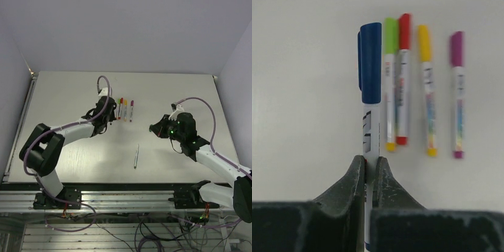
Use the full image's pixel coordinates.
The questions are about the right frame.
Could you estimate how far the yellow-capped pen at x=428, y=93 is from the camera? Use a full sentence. Along the camera's viewing axis, the yellow-capped pen at x=428, y=93 is 0.247 m out.
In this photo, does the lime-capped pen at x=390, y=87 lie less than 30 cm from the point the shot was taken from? Yes.
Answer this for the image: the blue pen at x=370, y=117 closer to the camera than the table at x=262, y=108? Yes.
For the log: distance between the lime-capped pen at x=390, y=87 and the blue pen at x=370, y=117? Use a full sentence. The actual distance between the lime-capped pen at x=390, y=87 and the blue pen at x=370, y=117 is close to 0.116 m.
